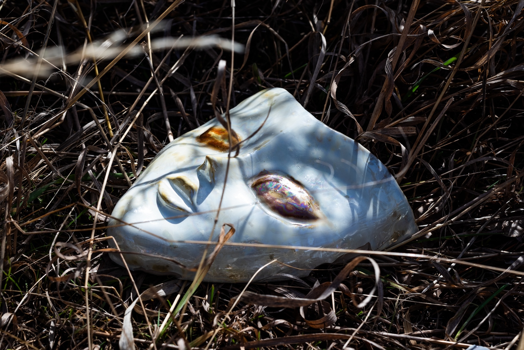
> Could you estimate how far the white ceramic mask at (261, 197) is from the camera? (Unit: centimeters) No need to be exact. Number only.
40
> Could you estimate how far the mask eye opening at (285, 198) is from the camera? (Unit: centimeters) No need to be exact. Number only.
40
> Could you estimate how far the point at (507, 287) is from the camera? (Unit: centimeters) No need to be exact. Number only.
42
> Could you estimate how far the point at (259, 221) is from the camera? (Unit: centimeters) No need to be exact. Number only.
39
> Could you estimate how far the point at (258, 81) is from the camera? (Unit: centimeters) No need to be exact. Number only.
52
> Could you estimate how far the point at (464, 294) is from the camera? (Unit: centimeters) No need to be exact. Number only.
42
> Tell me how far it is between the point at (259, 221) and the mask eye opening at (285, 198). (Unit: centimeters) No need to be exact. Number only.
2
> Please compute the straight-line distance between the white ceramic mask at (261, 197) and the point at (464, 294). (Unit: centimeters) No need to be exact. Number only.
14
